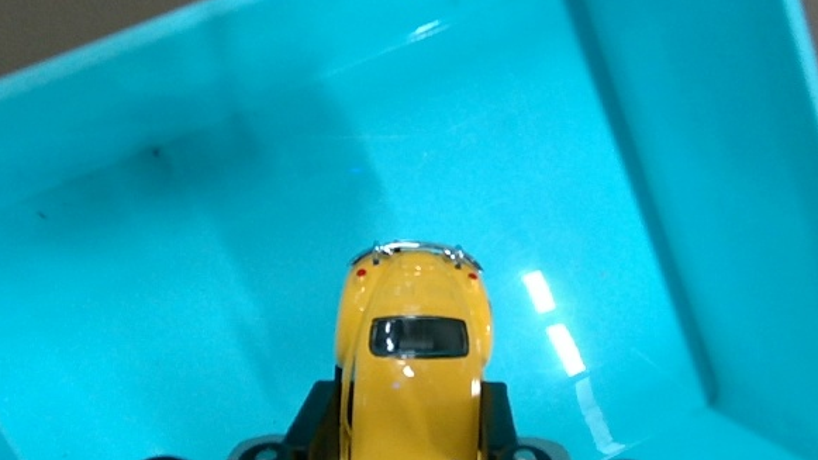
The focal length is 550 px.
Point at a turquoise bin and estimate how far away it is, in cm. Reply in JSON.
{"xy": [555, 76], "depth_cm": 24.1}
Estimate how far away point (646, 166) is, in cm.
24.7
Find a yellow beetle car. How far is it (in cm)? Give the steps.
Position in the image: (414, 312)
Edge pixels: (341, 394), (479, 401)
Apparent size = √((479 - 341)² + (401 - 394)²) = 138 px
Real size ≈ 3.8 cm
Depth = focal length · real size / apparent size = 550 · 3.8 / 138 = 15.1 cm
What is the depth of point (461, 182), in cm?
23.9
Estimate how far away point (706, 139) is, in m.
0.202
